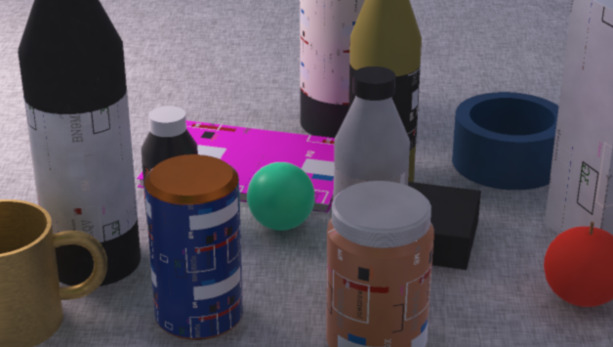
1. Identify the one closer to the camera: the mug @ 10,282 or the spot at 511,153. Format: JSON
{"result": "mug @ 10,282"}
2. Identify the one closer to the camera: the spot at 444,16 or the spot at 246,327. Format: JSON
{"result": "spot at 246,327"}
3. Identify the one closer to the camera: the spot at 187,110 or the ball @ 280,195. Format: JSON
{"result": "ball @ 280,195"}
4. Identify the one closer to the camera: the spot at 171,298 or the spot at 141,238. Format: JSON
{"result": "spot at 171,298"}
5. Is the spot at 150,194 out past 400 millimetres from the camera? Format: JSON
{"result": true}
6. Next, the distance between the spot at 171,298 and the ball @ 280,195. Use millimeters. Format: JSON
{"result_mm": 153}
